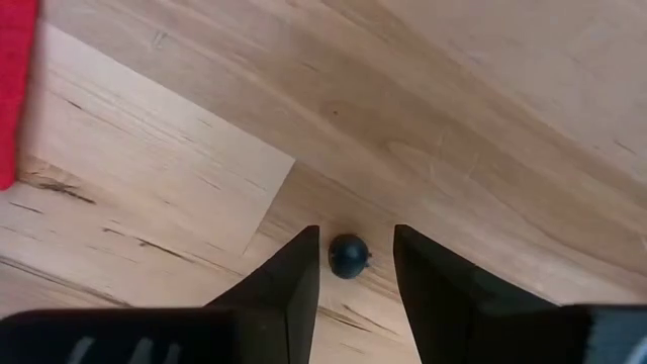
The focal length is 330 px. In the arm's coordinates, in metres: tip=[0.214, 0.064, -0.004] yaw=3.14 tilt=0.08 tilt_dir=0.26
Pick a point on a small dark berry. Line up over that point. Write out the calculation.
Small dark berry: at (349, 257)
Spot straight below the gripper: (361, 223)
Error right in the image ≈ -0.004 m
Error up in the image ≈ -0.009 m
Image right, in the arm's axes = (cos(yaw), sin(yaw)) = (cos(3.14), sin(3.14)) = (-1.000, 0.002)
Image up, in the arm's axes = (-sin(yaw), cos(yaw)) = (-0.002, -1.000)
Move = error right × image right + error up × image up = -0.004 × (-1.000, 0.002) + (-0.009) × (-0.002, -1.000) = (0.004, 0.009) m
Goal = tip + move = (0.214, 0.064) + (0.004, 0.009) = (0.218, 0.073) m
Length of the move = √(0.004² + 0.009²) = 0.010 m
Lined up before moving (within 0.02 m)? 0.010 < 0.02, so yes
